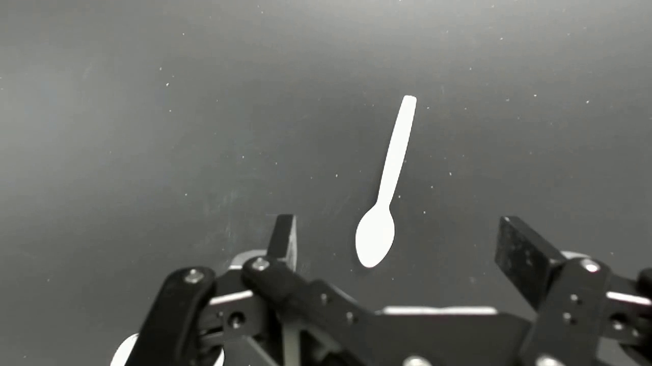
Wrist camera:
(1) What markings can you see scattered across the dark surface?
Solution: Small white specks
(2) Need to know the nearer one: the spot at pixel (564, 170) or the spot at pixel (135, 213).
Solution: the spot at pixel (564, 170)
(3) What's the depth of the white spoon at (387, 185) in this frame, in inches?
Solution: 12.4 in
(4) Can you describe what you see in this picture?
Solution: A white spoon lies on a dark grey surface, with the black fingers of my gripper reaching in from the bottom of the view.
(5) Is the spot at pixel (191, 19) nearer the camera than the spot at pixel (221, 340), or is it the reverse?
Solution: the spot at pixel (221, 340)
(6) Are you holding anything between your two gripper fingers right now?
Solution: No, my gripper fingers are open and not holding anything.
